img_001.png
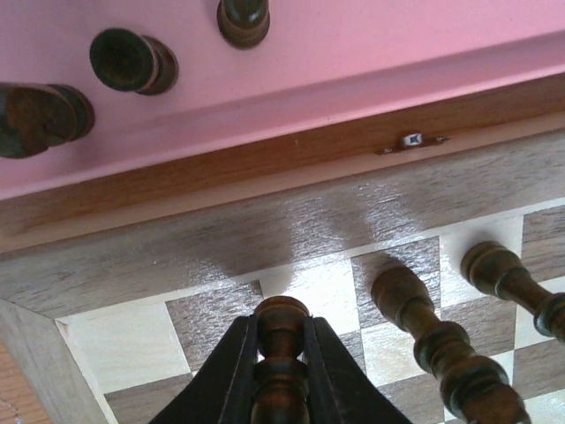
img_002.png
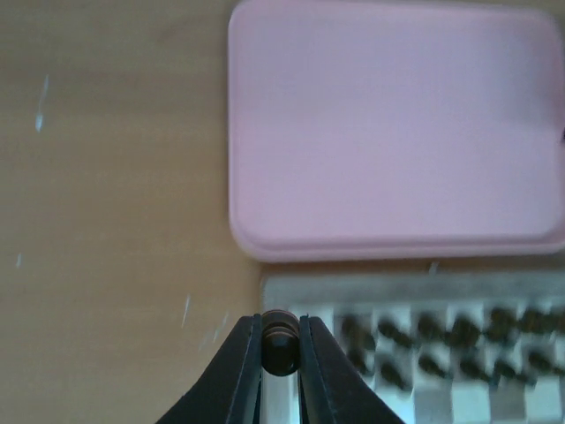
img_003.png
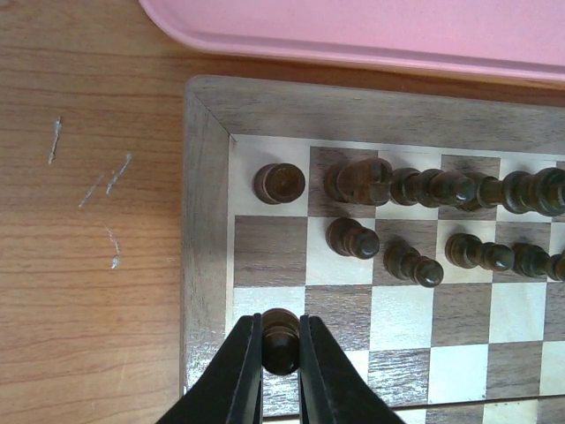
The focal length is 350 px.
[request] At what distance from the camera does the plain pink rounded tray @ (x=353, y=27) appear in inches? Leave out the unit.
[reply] 6.6
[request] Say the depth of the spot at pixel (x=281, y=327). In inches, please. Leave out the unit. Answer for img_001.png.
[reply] 3.6
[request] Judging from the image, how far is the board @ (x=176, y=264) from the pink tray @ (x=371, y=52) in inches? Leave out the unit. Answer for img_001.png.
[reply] 3.6
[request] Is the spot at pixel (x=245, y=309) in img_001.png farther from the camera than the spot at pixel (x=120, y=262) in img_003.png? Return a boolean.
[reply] False
